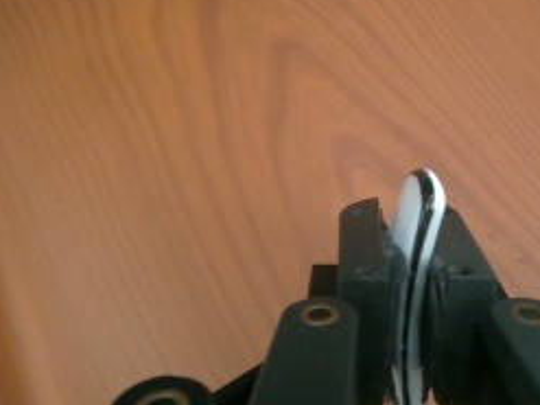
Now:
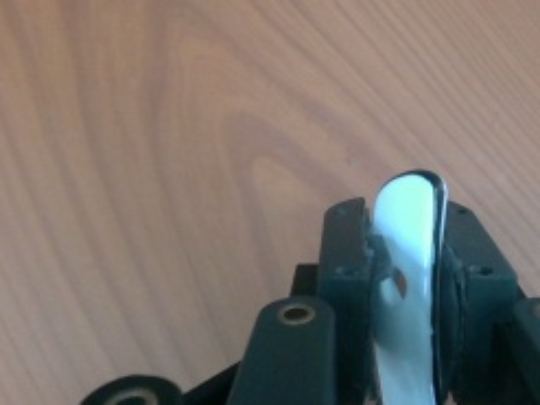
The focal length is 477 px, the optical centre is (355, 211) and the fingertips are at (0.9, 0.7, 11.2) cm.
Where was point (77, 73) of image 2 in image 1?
[215, 98]
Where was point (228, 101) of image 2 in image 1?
[333, 125]
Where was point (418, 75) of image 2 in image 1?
[484, 111]
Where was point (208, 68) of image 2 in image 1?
[318, 99]
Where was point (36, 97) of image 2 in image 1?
[182, 115]
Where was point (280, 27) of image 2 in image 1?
[376, 70]
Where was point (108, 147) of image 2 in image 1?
[238, 156]
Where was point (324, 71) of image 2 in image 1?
[410, 105]
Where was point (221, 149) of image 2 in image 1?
[328, 161]
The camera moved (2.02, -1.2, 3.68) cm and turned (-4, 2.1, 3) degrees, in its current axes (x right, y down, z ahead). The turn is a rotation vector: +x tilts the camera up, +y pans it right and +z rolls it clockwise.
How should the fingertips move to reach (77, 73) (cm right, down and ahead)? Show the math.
Same point in image 1: (215, 98)
Lens distortion: small
Without the rotation = (215, 98) rotated by (4, -2.1, -3) degrees = (186, 69)
Shift in x = 186 - 77 = 109 px
Pixels from centre = 186 - 355 = -169 px
Depth = (focal length * move right - pixels from centre * move ahead) / shift = (477 * 2.02 - (-169) * 3.68) / 109 = (963.54 - (-621.92)) / 109 = 1585.46 / 109 = 14.5 cm
Right of the camera = (x - centre x) * depth / focal length = (77 - 355) * 14.5 / 477 = -8.5 cm
Down from the camera = (y - centre y) * depth / focal length = (73 - 211) * 14.5 / 477 = -4.2 cm
Offset = (right, down, depth) - fingertips = (-8.5, -4.2, 14.5) - (0.9, 0.7, 11.2) = (-9.4, -4.9, 3.3) cm
Between the fingers? no
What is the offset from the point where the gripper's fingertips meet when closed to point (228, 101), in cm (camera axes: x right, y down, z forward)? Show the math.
Same point in image 1: (333, 125)
Lens distortion: small
Without the rotation = (333, 125) rotated by (4, -2.1, -3) degrees = (310, 92)
Shift in x = 310 - 228 = 82 px
Pixels from centre = 310 - 355 = -45 px
Depth = (focal length * move right - pixels from centre * move ahead) / shift = (477 * 2.02 - (-45) * 3.68) / 82 = (963.54 - (-165.6)) / 82 = 1129.14 / 82 = 13.8 cm
Right of the camera = (x - centre x) * depth / focal length = (228 - 355) * 13.8 / 477 = -3.7 cm
Down from the camera = (y - centre y) * depth / focal length = (101 - 211) * 13.8 / 477 = -3.2 cm
Offset = (right, down, depth) - fingertips = (-3.7, -3.2, 13.8) - (0.9, 0.7, 11.2) = (-4.6, -3.9, 2.6) cm
Between the fingers? no
